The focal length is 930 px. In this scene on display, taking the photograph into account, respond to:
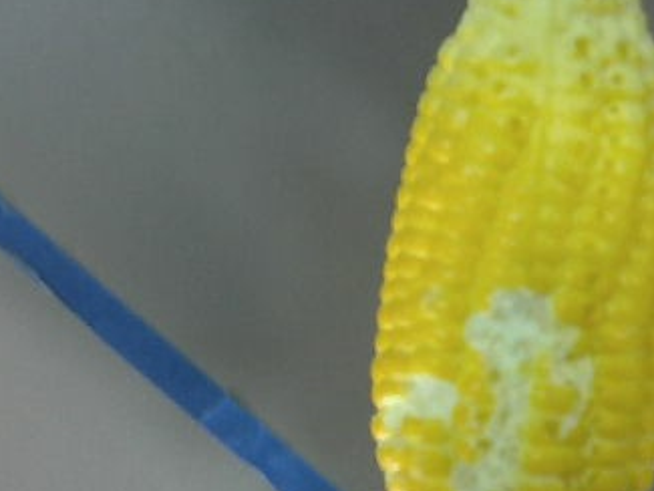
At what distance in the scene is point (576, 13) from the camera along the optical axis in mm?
134

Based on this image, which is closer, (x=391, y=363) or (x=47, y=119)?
(x=391, y=363)

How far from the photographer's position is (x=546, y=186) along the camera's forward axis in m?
0.13

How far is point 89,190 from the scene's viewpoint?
230 millimetres

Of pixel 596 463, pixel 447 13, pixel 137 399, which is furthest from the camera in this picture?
pixel 137 399

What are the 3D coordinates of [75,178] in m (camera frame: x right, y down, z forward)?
(-0.059, -0.016, 0.230)

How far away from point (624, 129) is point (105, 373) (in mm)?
149

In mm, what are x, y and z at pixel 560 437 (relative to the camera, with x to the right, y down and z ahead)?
(33, 27, 130)

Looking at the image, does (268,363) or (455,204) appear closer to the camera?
(455,204)

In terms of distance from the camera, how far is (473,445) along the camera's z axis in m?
0.13

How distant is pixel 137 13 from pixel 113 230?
5.2cm

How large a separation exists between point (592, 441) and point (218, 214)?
4.73 inches

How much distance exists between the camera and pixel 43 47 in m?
0.23

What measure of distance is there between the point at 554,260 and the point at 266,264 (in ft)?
0.35

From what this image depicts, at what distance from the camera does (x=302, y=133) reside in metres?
0.22

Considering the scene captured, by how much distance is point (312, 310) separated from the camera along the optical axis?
0.736 ft

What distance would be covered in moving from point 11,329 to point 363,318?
0.09 meters

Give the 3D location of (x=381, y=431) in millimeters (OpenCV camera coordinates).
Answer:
(8, 28, 141)

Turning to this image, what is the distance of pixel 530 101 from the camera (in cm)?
13.3

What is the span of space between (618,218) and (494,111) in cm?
2.4

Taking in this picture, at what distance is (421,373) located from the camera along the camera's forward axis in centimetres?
13.5

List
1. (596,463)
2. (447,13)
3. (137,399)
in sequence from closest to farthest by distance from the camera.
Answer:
(596,463) → (447,13) → (137,399)

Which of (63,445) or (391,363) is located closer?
(391,363)
